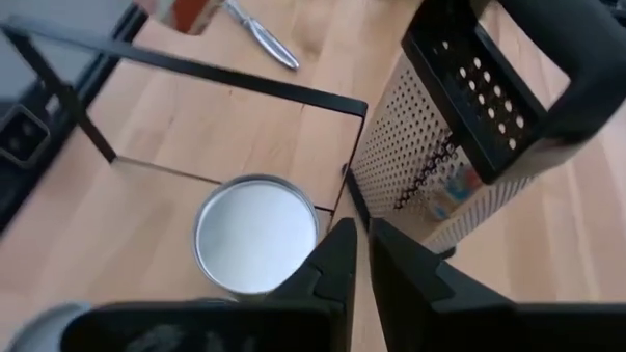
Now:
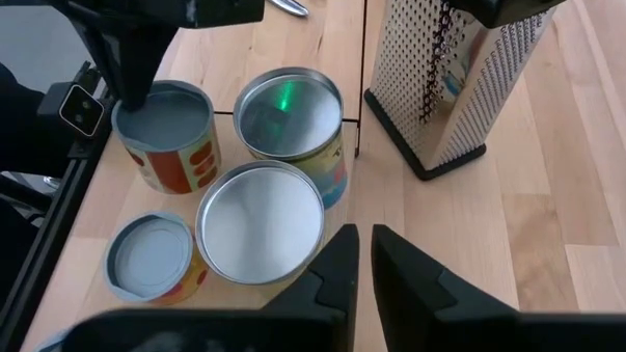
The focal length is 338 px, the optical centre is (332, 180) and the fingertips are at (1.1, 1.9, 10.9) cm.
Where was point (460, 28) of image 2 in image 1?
[455, 167]
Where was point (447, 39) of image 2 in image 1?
[440, 169]
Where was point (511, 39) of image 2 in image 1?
[500, 191]
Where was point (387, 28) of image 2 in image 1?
[380, 122]
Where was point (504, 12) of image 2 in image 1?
[501, 177]
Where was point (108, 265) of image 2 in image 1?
out of view
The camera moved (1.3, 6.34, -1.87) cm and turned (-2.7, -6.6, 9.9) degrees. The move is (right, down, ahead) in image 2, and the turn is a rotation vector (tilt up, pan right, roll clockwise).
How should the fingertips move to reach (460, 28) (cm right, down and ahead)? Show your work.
In image 1: (455, 167)
Lens distortion: small
Corrected for the turn = (455, 167) rotated by (2.7, 6.6, -9.9) degrees = (496, 124)
Parallax in y = 124 − 28 = 96 px
Pixels from centre = 124 − 180 = -56 px
Depth = (focal length × move down − pixels from centre × move ahead) / parallax = (338 × 6.34 − (-56) × (-1.87)) / 96 = (2142.92 − 104.72) / 96 = 2038.2 / 96 = 21.2 cm
Right of the camera = (x − centre x) × depth / focal length = (460 − 332) × 21.2 / 338 = 8.0 cm
Down from the camera = (y − centre y) × depth / focal length = (28 − 180) × 21.2 / 338 = -9.5 cm
From the fingertips = (right, down, depth) − fingertips = (8.0, -9.5, 21.2) − (1.1, 1.9, 10.9) = (6.9, -11.4, 10.3) cm
Between the fingers? no
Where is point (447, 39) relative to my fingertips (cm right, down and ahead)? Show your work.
In image 1: (440, 169)
Lens distortion: small
Corrected for the turn = (440, 169) rotated by (2.7, 6.6, -9.9) degrees = (480, 129)
Parallax in y = 129 − 39 = 90 px
Pixels from centre = 129 − 180 = -51 px
Depth = (focal length × move down − pixels from centre × move ahead) / parallax = (338 × 6.34 − (-51) × (-1.87)) / 90 = (2142.92 − 95.37) / 90 = 2047.55 / 90 = 22.8 cm
Right of the camera = (x − centre x) × depth / focal length = (447 − 332) × 22.8 / 338 = 7.8 cm
Down from the camera = (y − centre y) × depth / focal length = (39 − 180) × 22.8 / 338 = -9.5 cm
From the fingertips = (right, down, depth) − fingertips = (7.8, -9.5, 22.8) − (1.1, 1.9, 10.9) = (6.7, -11.4, 11.9) cm
Between the fingers? no
